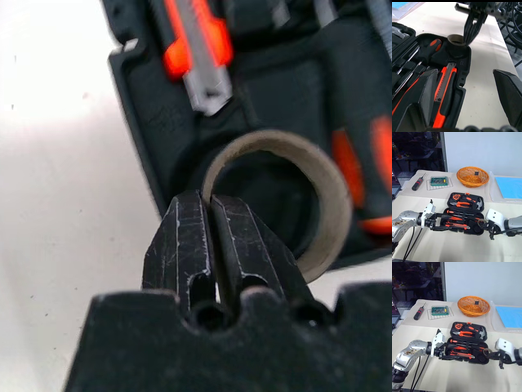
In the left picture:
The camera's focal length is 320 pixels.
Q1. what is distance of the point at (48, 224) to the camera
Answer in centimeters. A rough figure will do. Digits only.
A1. 15

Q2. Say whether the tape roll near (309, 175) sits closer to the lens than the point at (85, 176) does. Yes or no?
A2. Yes.

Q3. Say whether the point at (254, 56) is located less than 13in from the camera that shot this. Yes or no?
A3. Yes.

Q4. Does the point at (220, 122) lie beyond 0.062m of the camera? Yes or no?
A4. Yes.

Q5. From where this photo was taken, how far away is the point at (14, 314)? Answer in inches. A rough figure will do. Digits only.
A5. 6

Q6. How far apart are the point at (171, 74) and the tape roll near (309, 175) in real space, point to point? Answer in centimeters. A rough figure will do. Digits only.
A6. 7

